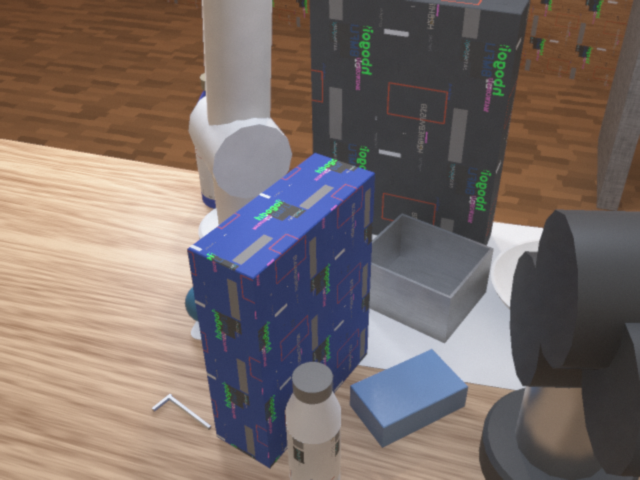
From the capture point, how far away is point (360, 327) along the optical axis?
26.38 inches

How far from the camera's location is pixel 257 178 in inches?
29.33

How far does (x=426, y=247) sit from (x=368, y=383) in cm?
21.3

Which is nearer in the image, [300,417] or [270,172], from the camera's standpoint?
[300,417]

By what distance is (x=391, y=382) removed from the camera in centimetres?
64.3

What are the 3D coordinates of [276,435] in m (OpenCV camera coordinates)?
(-0.037, 0.164, 0.592)

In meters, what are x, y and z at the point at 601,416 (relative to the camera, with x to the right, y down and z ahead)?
(0.166, 0.104, 0.416)

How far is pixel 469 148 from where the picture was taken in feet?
2.465

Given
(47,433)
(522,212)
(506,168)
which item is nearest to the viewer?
(47,433)

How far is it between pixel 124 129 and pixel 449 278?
218.8 cm

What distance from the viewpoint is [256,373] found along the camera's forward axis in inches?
21.12

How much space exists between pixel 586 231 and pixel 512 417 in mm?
260

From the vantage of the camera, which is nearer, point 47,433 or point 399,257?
point 47,433

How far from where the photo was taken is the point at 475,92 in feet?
2.339

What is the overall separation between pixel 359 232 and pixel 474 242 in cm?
20.8

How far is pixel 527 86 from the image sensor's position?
299.8cm

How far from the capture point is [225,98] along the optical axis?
0.703m
